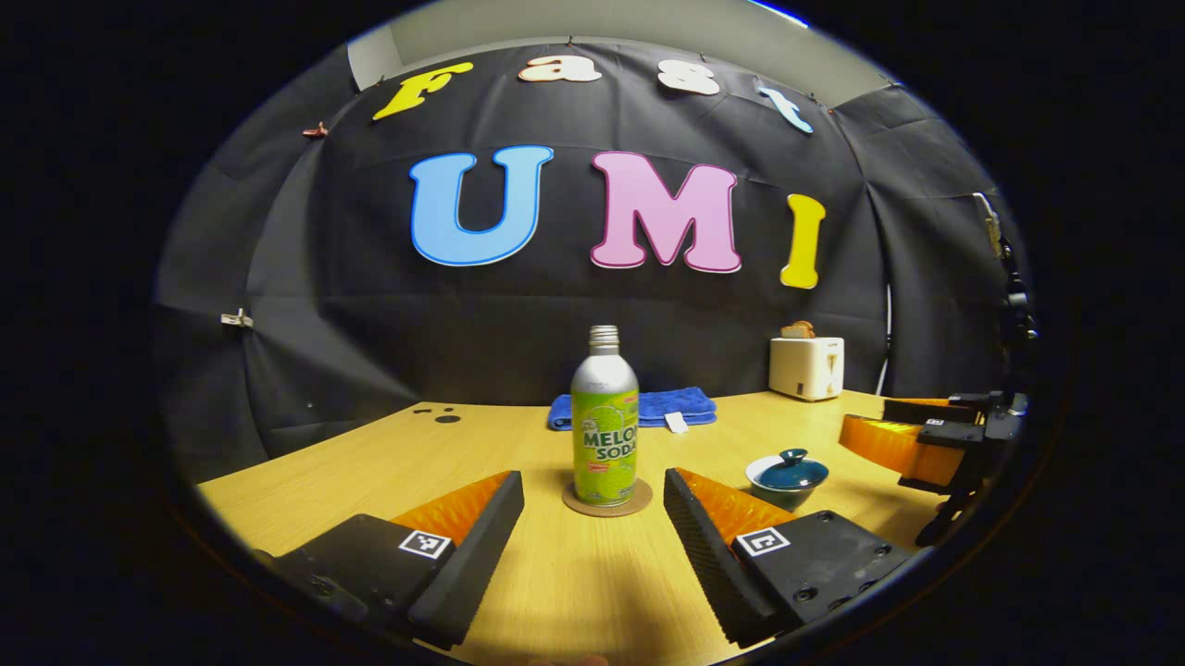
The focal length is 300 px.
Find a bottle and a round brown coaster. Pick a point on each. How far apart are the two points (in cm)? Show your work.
Bottle: at (603, 380), depth ≈ 24.4 cm
Round brown coaster: at (643, 493), depth ≈ 26.8 cm
Difference in the image plane ≈ 15.3 cm
Depth difference = 26.8 - 24.4 = 2.4 cm
Distance = sqrt(difference in the image plane^2 + depth difference^2) = sqrt(15.3^2 + 2.4^2) = 15.5 cm
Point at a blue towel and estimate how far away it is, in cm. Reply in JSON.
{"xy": [685, 400], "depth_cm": 56.7}
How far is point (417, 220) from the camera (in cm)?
54.7
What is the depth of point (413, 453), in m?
0.352
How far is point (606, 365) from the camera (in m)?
0.252
